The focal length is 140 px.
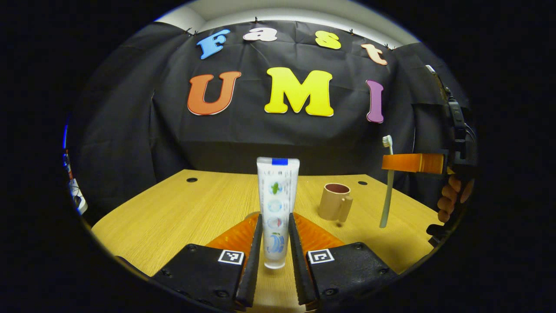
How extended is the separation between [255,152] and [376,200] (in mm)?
566

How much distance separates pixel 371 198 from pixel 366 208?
0.311ft

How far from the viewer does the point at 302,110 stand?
61.5 cm

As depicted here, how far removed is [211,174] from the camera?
0.61m

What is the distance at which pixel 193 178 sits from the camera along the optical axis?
1.720ft

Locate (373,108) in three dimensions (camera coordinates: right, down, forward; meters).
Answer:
(0.538, -0.319, 0.576)

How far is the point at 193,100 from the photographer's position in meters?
0.54

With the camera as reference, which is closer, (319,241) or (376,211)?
(319,241)

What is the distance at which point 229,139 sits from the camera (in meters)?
0.60

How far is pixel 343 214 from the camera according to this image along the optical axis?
0.886 ft

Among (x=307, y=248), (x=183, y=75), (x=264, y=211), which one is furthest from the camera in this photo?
(x=183, y=75)

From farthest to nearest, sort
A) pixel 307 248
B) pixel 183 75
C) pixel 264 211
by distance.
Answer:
pixel 183 75, pixel 264 211, pixel 307 248

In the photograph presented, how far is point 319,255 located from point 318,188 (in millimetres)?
480

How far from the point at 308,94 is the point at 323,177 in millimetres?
465

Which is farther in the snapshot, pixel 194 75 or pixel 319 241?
pixel 194 75

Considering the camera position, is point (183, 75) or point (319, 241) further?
point (183, 75)

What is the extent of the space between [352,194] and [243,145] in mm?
519

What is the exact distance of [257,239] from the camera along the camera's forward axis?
0.310 feet

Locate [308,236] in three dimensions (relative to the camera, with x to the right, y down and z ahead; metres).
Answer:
(0.027, 0.073, 0.098)

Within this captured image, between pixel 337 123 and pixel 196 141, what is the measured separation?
2.297 feet

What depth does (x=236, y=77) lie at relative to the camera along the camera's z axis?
1.829 feet

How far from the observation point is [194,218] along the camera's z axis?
11.13 inches

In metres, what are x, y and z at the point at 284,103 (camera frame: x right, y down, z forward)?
(0.039, -0.298, 0.604)
